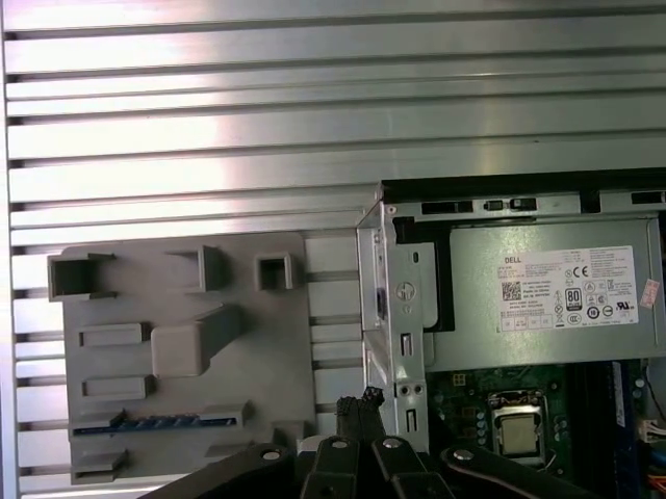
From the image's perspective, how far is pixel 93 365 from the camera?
363 millimetres

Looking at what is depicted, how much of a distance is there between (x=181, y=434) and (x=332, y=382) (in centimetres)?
14.1

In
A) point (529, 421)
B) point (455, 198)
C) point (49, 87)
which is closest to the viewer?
point (455, 198)

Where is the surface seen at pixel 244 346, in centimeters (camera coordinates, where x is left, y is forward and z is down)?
(7.8, 36.8, 8.2)

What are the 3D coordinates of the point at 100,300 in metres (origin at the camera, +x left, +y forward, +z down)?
(0.206, 0.366, 0.041)

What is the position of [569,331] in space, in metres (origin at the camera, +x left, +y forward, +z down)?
(-0.129, 0.221, 0.041)

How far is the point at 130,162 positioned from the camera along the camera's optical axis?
1.237ft

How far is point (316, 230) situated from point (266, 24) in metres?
0.200

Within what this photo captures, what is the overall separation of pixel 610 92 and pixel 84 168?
0.498 meters

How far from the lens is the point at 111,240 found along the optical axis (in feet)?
1.227

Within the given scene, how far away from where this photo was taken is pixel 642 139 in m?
0.386

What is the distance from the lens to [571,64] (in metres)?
0.387

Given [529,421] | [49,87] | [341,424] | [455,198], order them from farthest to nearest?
[49,87]
[529,421]
[455,198]
[341,424]

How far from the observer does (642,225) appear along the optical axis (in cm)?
22.3

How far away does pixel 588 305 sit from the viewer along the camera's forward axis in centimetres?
22.2

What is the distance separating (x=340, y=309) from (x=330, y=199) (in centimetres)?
10.1

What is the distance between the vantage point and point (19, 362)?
1.216 feet

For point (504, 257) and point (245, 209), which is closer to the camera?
point (504, 257)

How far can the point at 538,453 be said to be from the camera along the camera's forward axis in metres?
0.354

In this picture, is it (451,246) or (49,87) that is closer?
(451,246)

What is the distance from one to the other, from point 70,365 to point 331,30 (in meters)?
0.387

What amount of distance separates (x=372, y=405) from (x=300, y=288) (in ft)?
0.731
